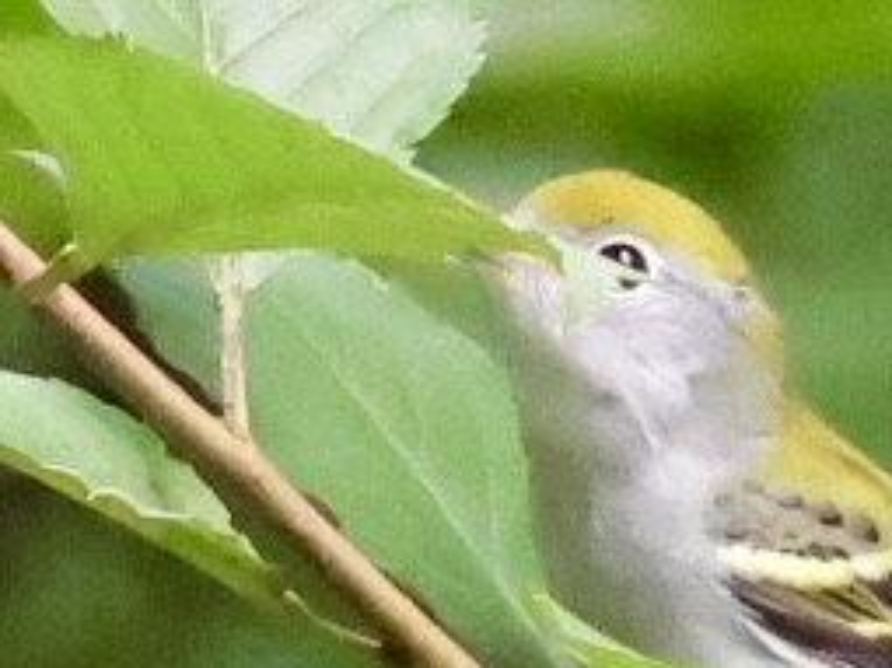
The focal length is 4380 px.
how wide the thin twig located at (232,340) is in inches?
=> 0.1 inches
